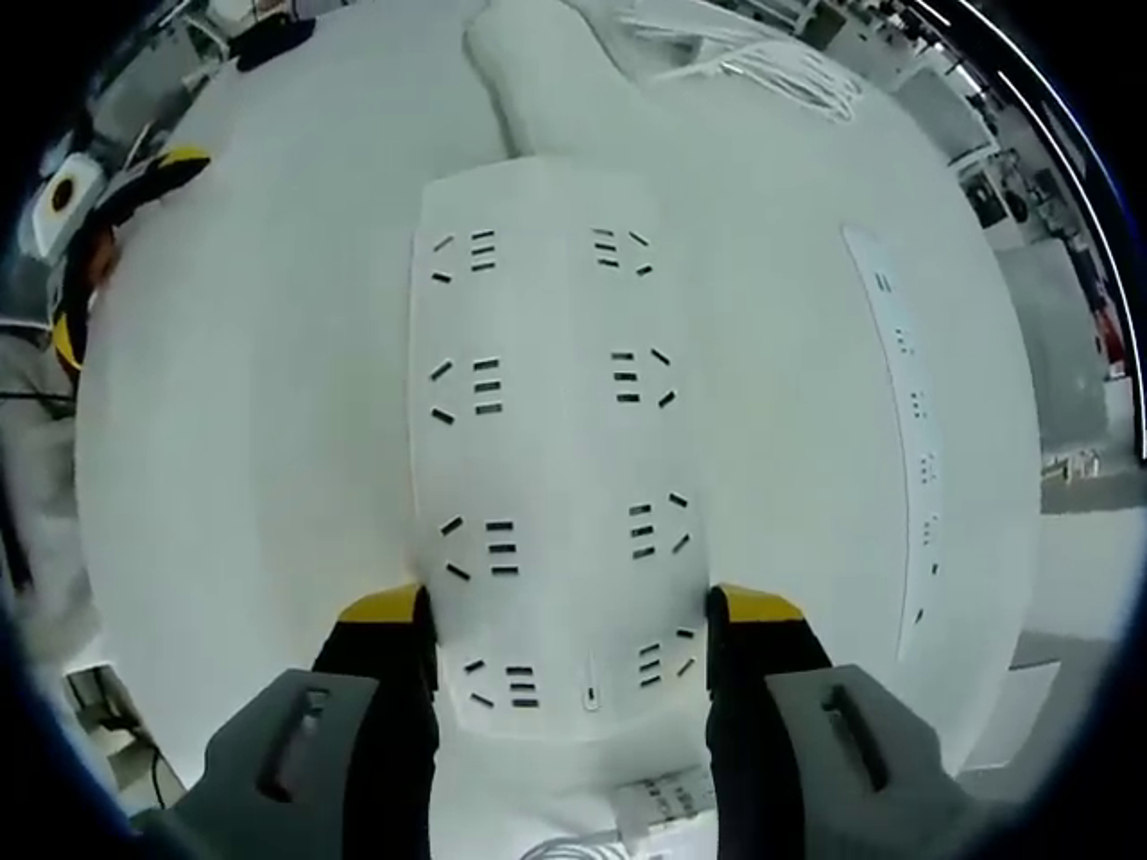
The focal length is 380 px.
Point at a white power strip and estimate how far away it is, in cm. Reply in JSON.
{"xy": [556, 412], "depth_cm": 11.0}
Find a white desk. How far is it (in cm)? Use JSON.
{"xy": [251, 448], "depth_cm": 11.7}
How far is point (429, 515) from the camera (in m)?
0.105
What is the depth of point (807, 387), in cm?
15.0
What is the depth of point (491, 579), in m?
0.100
